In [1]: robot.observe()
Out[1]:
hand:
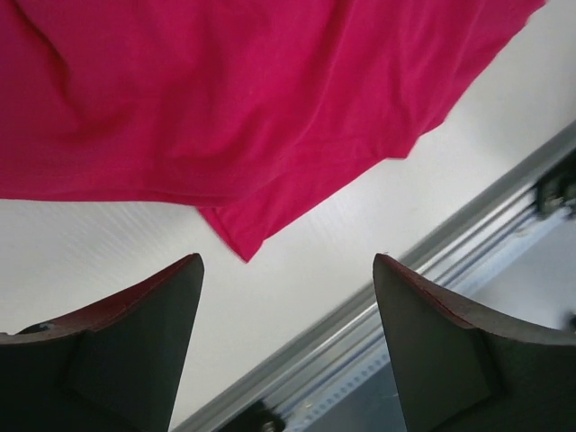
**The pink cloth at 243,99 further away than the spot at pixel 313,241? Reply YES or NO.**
NO.

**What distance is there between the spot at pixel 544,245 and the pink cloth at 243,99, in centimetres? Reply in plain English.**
Measured in 3D, the distance from the spot at pixel 544,245 to the pink cloth at 243,99 is 50.4 cm.

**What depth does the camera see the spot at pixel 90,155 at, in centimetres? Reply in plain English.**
The camera sees the spot at pixel 90,155 at a depth of 19.2 cm.

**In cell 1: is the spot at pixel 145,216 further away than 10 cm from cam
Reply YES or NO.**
YES.

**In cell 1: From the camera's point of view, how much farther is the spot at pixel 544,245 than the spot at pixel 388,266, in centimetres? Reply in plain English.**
From the camera, the spot at pixel 544,245 is more distant than the spot at pixel 388,266 by 37.4 cm.

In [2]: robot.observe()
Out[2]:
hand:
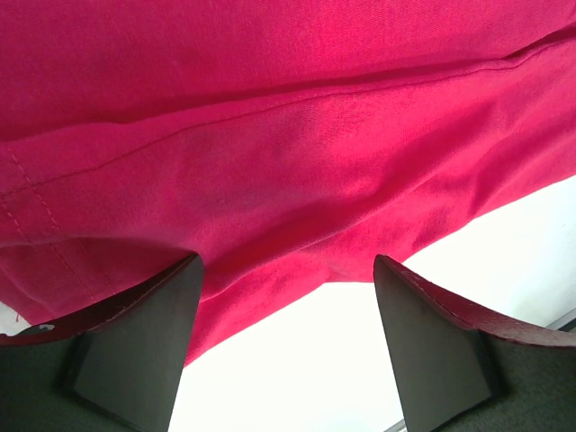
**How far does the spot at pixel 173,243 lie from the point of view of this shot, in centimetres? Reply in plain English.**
The spot at pixel 173,243 sits 13.2 cm from the camera.

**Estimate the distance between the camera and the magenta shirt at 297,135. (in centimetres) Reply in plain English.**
Measured from the camera, the magenta shirt at 297,135 is 13.1 cm away.

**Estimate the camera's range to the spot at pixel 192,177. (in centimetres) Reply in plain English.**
The spot at pixel 192,177 is at a depth of 12.2 cm.

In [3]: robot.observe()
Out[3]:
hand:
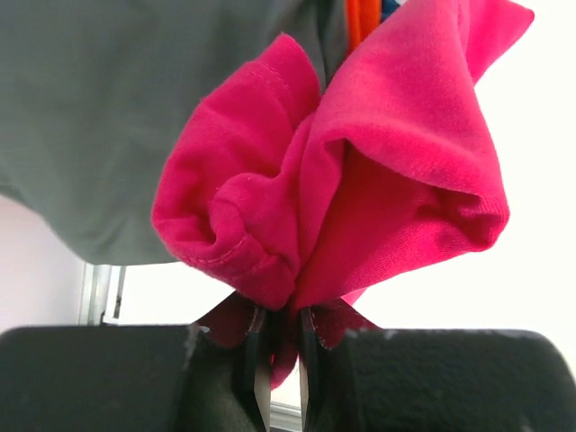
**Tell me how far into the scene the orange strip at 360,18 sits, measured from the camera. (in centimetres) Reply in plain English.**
The orange strip at 360,18 appears at a camera distance of 20.3 cm.

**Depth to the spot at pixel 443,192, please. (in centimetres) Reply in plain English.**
Judging by eye, the spot at pixel 443,192 is 9.7 cm from the camera.

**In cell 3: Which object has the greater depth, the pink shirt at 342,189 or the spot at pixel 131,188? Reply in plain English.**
Between the pink shirt at 342,189 and the spot at pixel 131,188, the more distant from the lens is the spot at pixel 131,188.

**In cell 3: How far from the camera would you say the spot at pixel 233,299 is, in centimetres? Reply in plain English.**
The camera's distance to the spot at pixel 233,299 comes out to 9.6 cm.

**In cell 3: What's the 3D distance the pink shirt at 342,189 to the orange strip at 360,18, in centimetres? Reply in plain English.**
The distance of the pink shirt at 342,189 from the orange strip at 360,18 is about 14.7 cm.

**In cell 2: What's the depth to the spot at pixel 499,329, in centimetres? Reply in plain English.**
The z-distance from the camera to the spot at pixel 499,329 is 7.0 cm.

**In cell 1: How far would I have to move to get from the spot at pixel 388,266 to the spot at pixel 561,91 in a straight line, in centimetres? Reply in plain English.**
From the spot at pixel 388,266 to the spot at pixel 561,91 it is 36.2 cm.

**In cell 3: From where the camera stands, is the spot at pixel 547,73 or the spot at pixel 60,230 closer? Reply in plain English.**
Between the spot at pixel 547,73 and the spot at pixel 60,230, the one that comes first in depth is the spot at pixel 60,230.

